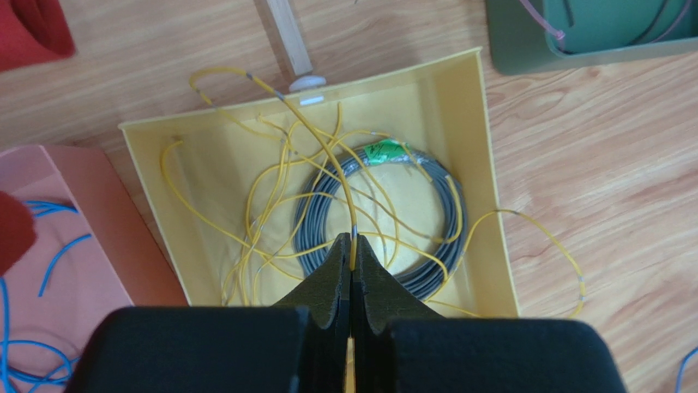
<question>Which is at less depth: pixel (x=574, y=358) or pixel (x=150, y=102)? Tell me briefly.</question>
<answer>Pixel (x=574, y=358), by the look of it.</answer>
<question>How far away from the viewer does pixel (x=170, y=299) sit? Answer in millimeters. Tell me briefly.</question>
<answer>Estimated at 206mm.</answer>
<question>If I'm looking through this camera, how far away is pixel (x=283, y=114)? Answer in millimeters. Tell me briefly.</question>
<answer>About 231mm from the camera.</answer>
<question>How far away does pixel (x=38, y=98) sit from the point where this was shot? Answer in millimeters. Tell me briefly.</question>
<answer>Depth: 204mm.</answer>
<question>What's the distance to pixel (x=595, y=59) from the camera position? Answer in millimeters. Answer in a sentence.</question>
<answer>That's 228mm.</answer>
